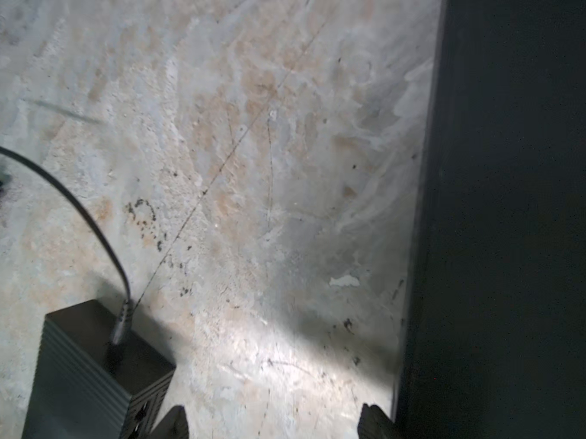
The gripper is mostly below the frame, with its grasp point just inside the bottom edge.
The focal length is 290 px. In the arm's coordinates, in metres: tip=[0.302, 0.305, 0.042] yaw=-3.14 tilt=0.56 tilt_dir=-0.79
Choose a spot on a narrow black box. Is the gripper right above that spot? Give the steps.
Narrow black box: pixel (98, 391)
Where the gripper would land: (303, 371)
Error right in the picture ~ -0.094 m
Error up in the picture ~ -0.015 m
Picture right, in the arm's axes = (cos(yaw), sin(yaw)) = (cos(-3.14), sin(-3.14)) = (-1.000, -0.002)
Picture up, in the arm's axes = (-sin(yaw), cos(yaw)) = (0.002, -1.000)
Move = error right * picture right + error up * picture up = -0.094 * (-1.000, -0.002) + (-0.015) * (0.002, -1.000) = (0.094, 0.015) m
Goal = tip + move = (0.302, 0.305) + (0.094, 0.015) = (0.396, 0.320) m
Length of the move = sqrt(0.094**2 + 0.015**2) = 0.095 m
Lined up (within 0.02 m)? 0.095 >= 0.02, so no
